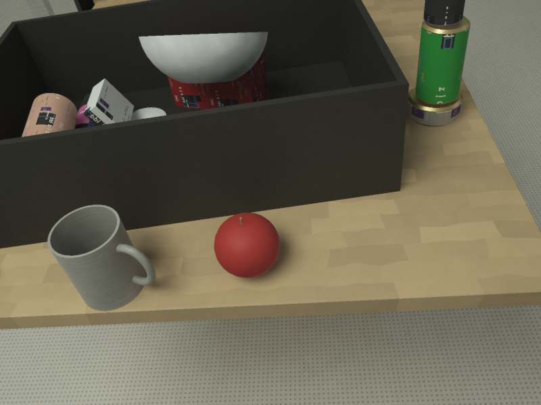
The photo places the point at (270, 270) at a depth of 60.7 cm.
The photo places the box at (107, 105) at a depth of 78.7 cm.
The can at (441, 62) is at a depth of 70.5 cm.
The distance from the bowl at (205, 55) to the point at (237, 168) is 16.6 cm.
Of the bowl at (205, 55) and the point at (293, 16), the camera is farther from the point at (293, 16).
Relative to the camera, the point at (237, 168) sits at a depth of 62.9 cm.
